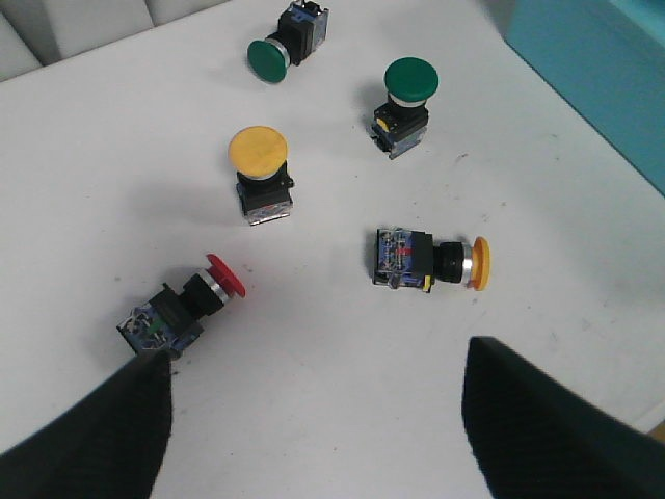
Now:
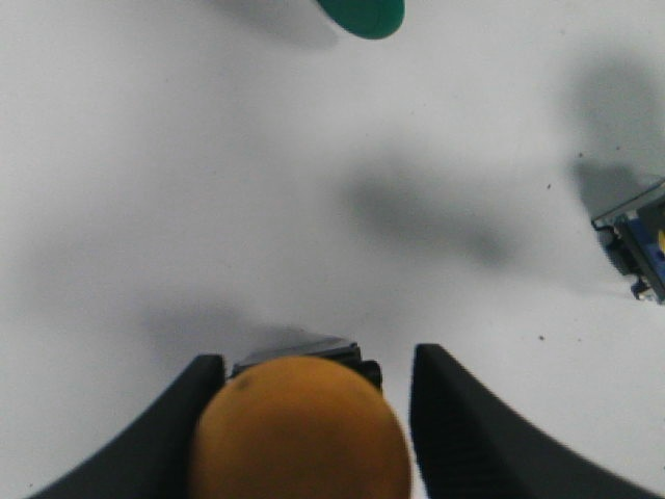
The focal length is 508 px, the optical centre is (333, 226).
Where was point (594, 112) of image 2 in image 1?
[373, 97]
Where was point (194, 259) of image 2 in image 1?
[219, 160]
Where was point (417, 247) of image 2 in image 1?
[309, 148]
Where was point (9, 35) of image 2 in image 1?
[139, 92]
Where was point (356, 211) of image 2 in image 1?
hidden
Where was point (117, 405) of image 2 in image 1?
[192, 213]
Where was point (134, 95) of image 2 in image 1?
[190, 107]
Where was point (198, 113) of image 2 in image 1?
[216, 111]
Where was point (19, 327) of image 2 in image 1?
[149, 190]
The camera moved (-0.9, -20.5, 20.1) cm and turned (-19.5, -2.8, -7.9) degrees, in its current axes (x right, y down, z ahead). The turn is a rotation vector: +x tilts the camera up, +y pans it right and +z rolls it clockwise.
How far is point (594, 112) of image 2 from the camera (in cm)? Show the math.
In image 1: (373, 97)
Lens distortion: small
Corrected for the turn = (373, 97) rotated by (19.5, 2.8, 7.9) degrees = (441, -104)
Shift in y = -104 - 112 = -216 px
Pixels from centre = -104 - 226 = -330 px
Depth = (focal length · move down - pixels from centre · move ahead) / shift = (508 · (-20.5) - (-330) · 20.1) / (-216) = (-10414 - (-6633)) / (-216) = -3781 / (-216) = 17.5 cm
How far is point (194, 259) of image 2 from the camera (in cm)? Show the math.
In image 1: (219, 160)
Lens distortion: small
Corrected for the turn = (219, 160) rotated by (19.5, 2.8, 7.9) degrees = (257, -45)
Shift in y = -45 - 259 = -304 px
Pixels from centre = -45 - 226 = -271 px
Depth = (focal length · move down - pixels from centre · move ahead) / shift = (508 · (-20.5) - (-271) · 20.1) / (-304) = (-10414 - (-5447.1)) / (-304) = -4966.9 / (-304) = 16.3 cm
